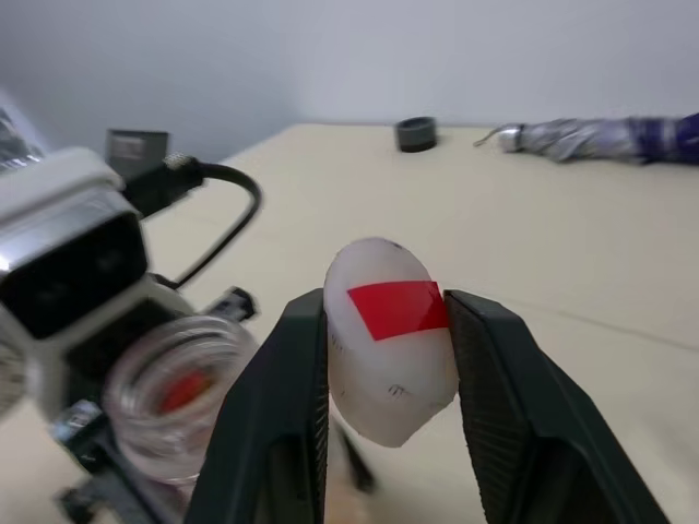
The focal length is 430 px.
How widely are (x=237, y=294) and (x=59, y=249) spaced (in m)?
0.069

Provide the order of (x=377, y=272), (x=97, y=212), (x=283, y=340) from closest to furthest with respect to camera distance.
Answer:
(x=283, y=340), (x=377, y=272), (x=97, y=212)

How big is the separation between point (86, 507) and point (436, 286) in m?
0.122

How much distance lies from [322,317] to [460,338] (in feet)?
0.092

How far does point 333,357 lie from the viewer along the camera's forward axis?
8.8 centimetres

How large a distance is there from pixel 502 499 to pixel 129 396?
4.14 inches

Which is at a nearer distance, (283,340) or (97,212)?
(283,340)

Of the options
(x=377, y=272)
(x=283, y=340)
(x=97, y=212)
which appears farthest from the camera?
(x=97, y=212)

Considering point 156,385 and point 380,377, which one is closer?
point 380,377

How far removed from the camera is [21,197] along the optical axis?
0.372ft

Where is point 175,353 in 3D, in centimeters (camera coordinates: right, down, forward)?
(-5.3, 2.8, 13.4)

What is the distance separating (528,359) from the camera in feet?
0.222

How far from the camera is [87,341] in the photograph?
0.144 m

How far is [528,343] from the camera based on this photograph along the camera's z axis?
71 millimetres

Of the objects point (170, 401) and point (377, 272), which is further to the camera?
point (170, 401)

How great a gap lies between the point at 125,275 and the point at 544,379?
128 millimetres

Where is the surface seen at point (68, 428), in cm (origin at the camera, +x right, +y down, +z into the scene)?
(-8.2, 4.9, 12.7)

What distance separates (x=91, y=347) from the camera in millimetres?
144

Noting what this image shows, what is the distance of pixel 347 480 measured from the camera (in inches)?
9.54

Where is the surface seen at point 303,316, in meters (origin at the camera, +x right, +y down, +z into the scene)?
(-0.008, 0.010, 0.080)

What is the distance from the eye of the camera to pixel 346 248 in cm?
10.3

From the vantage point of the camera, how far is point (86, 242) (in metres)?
0.120
